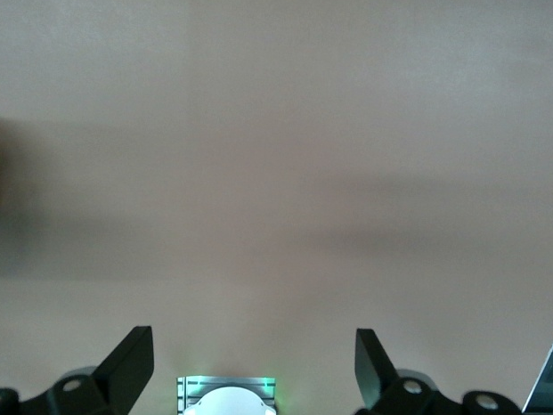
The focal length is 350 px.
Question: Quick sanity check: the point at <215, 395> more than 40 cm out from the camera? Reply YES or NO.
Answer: YES

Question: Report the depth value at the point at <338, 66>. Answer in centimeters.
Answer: 50.4 cm

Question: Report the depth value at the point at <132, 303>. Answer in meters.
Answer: 0.616 m

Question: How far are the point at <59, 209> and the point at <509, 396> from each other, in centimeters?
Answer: 98.5 cm

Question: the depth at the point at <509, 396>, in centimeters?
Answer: 75.2 cm

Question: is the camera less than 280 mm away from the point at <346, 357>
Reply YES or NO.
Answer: NO

